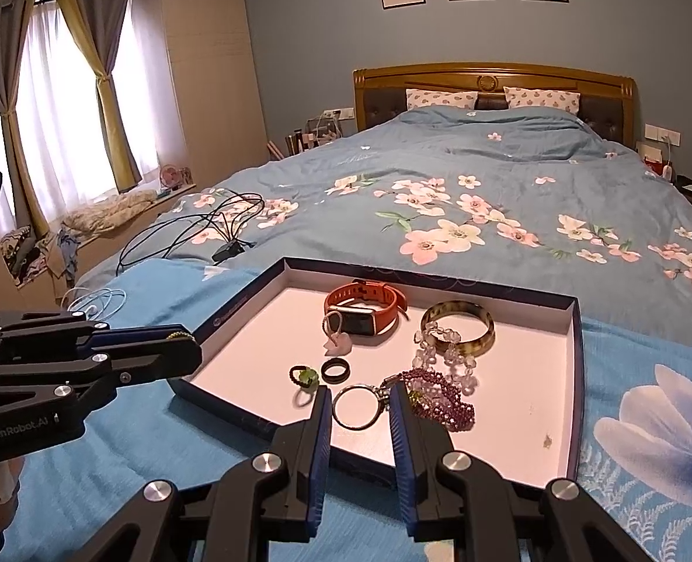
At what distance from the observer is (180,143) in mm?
2257

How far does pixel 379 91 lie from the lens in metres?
2.14

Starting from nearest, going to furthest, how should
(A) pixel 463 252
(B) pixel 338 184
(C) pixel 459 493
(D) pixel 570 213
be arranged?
(C) pixel 459 493 < (A) pixel 463 252 < (D) pixel 570 213 < (B) pixel 338 184

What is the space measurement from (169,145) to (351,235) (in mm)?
2364

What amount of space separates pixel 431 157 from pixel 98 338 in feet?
3.47

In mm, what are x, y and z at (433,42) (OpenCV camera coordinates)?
(535, -1534, 1869)

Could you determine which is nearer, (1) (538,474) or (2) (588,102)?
(1) (538,474)

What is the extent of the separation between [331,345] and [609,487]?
233mm

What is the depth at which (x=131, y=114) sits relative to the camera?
2.11 m

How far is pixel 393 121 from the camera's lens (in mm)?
1892

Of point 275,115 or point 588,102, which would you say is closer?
point 588,102

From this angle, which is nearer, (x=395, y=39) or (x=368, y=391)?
(x=368, y=391)

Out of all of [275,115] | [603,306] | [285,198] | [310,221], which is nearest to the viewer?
[603,306]

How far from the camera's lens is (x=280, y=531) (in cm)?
6.4

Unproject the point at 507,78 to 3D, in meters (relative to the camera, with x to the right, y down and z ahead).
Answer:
(0.919, -1.201, 1.695)

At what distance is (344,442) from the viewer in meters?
0.21

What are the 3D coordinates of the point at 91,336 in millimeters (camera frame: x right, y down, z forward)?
(-123, 24, 140)

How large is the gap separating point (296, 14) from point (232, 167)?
1.34 metres

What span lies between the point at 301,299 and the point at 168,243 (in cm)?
67.6

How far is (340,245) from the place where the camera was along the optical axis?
589 millimetres

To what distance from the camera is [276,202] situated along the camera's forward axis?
1.05 meters

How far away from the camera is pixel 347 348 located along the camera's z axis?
28.8 centimetres

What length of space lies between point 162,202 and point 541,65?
2544 millimetres
